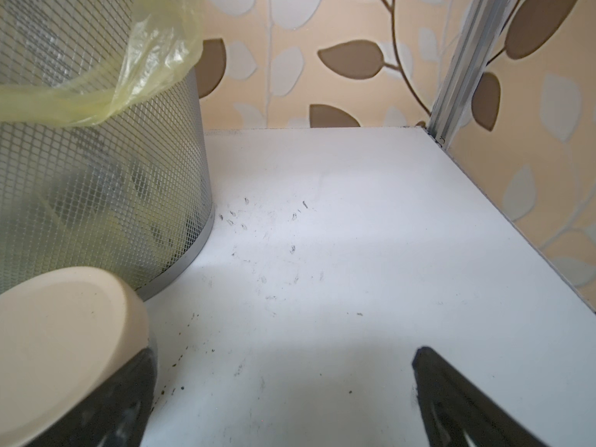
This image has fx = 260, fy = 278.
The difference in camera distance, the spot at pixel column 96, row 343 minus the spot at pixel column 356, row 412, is -55 mm.
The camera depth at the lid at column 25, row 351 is 110 mm.
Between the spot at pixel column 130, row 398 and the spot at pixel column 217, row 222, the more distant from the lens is the spot at pixel column 217, row 222.
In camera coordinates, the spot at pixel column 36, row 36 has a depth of 103 mm.
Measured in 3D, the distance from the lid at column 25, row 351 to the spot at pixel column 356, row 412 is 180 mm.
